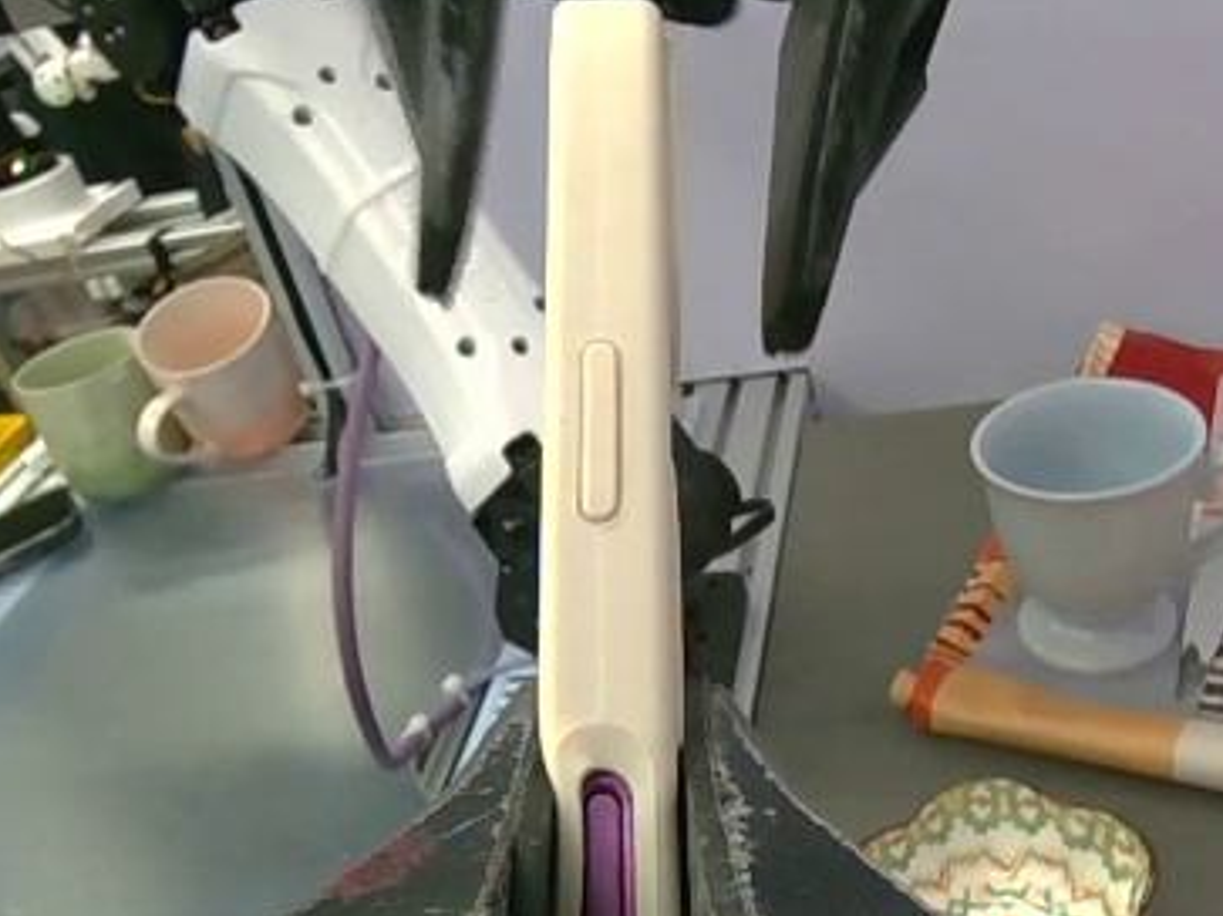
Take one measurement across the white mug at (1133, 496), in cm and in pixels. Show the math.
Actual size: about 11.0 cm
Edge pixels: (1101, 377), (1171, 637)
Size in pixels = sqrt((1171 - 1101)^2 + (637 - 377)^2) = 269 px
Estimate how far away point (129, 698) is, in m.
0.68
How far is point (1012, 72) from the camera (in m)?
0.67
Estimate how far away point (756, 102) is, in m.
0.71
